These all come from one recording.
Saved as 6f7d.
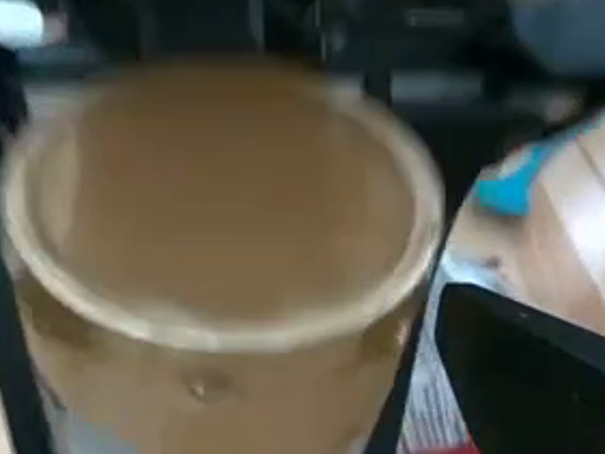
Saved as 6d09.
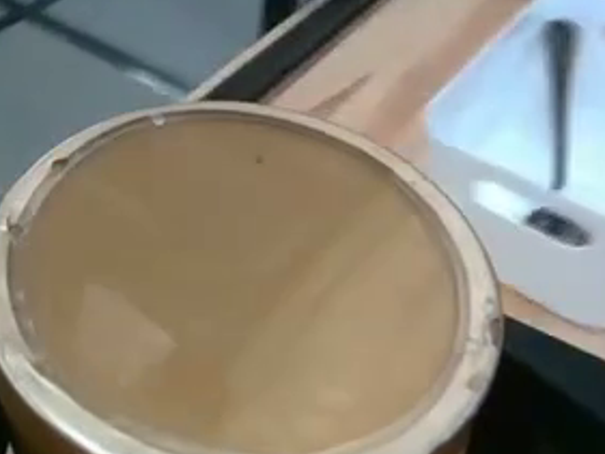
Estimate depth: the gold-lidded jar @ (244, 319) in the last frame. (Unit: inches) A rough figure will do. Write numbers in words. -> four inches
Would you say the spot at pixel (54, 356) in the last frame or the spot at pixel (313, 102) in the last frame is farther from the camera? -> the spot at pixel (313, 102) in the last frame
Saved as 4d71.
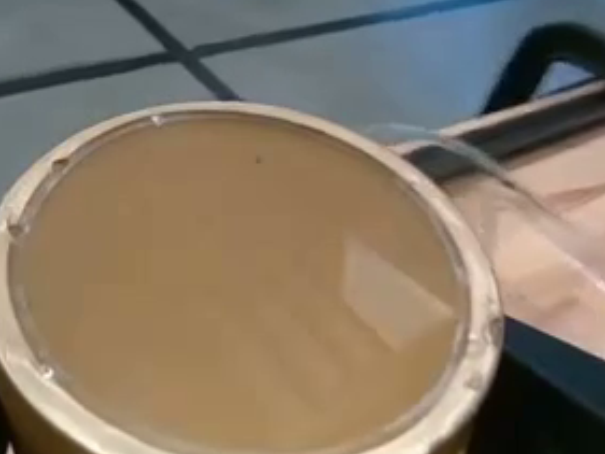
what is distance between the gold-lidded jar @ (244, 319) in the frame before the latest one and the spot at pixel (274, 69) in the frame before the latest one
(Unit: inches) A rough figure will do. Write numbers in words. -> seventeen inches
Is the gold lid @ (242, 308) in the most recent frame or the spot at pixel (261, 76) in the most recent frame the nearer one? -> the gold lid @ (242, 308) in the most recent frame
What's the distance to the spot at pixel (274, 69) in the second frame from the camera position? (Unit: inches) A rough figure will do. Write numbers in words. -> twenty-one inches
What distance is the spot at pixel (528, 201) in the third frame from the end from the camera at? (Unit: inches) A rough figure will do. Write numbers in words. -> seventeen inches
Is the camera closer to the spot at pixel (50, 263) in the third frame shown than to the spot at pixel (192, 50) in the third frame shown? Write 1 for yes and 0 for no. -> 1
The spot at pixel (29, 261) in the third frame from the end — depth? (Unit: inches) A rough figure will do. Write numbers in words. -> three inches
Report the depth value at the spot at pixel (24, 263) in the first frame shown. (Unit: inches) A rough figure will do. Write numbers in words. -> three inches
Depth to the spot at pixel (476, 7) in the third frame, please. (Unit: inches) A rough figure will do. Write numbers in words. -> one hundred twenty-four inches
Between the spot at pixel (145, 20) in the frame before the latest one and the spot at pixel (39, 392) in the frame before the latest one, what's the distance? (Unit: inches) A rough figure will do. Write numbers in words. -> eighty-eight inches
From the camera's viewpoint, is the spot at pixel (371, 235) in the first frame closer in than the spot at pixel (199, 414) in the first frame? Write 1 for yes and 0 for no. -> 0
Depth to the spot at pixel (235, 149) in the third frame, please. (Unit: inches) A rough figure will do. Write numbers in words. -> four inches
